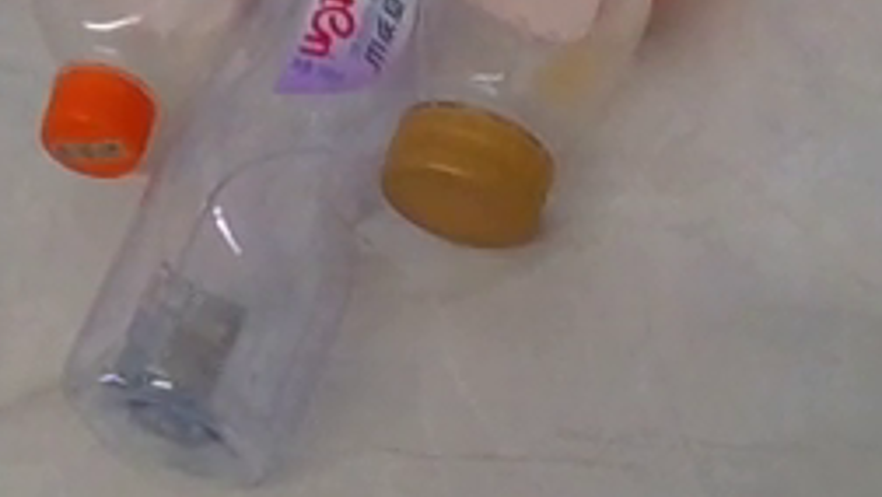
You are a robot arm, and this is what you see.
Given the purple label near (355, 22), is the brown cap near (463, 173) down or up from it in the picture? down
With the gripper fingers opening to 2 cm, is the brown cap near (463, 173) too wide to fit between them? Yes.
